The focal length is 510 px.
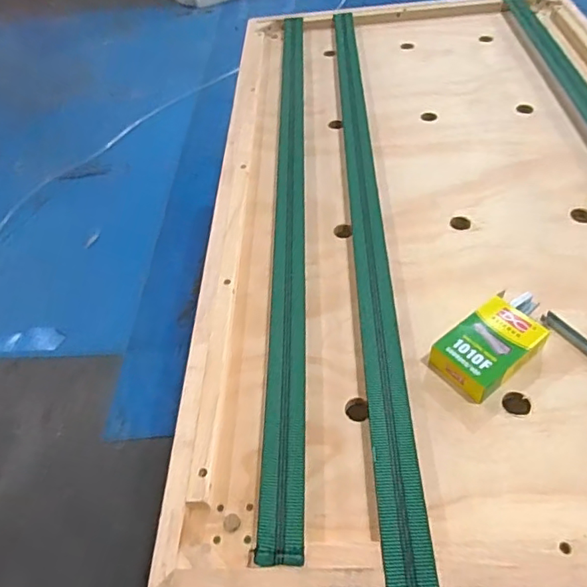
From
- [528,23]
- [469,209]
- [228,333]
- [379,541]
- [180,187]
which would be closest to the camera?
[379,541]

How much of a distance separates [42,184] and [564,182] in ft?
4.40

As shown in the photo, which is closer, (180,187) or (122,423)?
(122,423)

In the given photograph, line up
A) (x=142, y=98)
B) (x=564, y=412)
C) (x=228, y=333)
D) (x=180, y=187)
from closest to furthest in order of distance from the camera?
(x=564, y=412) < (x=228, y=333) < (x=180, y=187) < (x=142, y=98)

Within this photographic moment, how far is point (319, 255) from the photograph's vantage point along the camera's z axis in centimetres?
72.4

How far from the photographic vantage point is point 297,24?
1.18 m

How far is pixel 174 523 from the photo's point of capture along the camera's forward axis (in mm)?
476

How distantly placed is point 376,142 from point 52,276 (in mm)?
982

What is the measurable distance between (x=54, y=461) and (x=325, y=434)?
2.091 ft

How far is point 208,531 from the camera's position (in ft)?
1.62

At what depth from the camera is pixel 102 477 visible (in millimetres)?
905

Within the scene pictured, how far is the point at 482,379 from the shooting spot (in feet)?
1.77

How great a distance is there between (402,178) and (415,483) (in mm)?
501

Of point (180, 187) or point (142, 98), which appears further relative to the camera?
point (142, 98)

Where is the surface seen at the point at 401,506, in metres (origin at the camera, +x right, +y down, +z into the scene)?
(0.100, 0.197, 0.469)

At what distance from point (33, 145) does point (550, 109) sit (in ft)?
4.91

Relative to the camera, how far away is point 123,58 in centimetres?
201.3

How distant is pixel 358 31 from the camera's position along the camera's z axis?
1.15 metres

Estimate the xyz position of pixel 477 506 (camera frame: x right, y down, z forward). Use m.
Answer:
(0.174, 0.203, 0.482)

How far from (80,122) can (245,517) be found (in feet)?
5.17

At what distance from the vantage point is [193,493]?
50.0 cm

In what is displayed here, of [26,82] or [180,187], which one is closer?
[180,187]

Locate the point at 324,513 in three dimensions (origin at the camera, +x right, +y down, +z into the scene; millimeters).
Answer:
(30, 215, 496)
